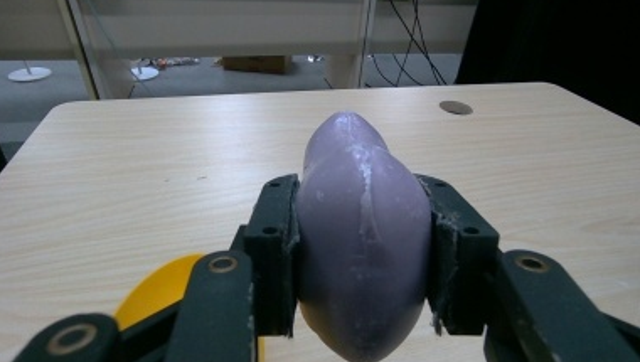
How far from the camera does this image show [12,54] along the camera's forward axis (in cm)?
163.8

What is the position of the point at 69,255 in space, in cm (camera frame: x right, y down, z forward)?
(-19.1, 5.7, 28.0)

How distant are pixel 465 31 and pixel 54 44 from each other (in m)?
1.971

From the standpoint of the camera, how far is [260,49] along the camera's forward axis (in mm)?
1812

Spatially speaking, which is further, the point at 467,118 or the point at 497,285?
the point at 467,118

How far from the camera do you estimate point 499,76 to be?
1.512 metres

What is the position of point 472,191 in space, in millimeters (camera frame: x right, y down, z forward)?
(159, 11, 378)

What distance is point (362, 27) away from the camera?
1.805 metres

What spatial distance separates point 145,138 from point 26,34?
5.561 ft

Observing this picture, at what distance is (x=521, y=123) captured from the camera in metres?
0.520

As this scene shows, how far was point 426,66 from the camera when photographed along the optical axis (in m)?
2.182

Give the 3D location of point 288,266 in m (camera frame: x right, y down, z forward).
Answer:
(-0.006, 0.018, 0.076)

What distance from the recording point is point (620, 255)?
1.022ft

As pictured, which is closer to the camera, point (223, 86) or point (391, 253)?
point (391, 253)

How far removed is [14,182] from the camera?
0.348 meters

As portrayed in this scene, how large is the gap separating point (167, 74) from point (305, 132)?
93.75 inches

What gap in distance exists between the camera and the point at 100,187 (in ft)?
1.144

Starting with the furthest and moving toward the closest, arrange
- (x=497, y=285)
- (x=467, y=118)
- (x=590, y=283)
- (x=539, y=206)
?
(x=467, y=118) → (x=539, y=206) → (x=590, y=283) → (x=497, y=285)

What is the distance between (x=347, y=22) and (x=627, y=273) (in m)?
1.726

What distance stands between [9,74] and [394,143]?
303.8 centimetres

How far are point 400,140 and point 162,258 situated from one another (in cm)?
30.3

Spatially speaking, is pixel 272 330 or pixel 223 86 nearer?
pixel 272 330

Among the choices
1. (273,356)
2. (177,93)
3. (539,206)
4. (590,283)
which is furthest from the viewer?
(177,93)
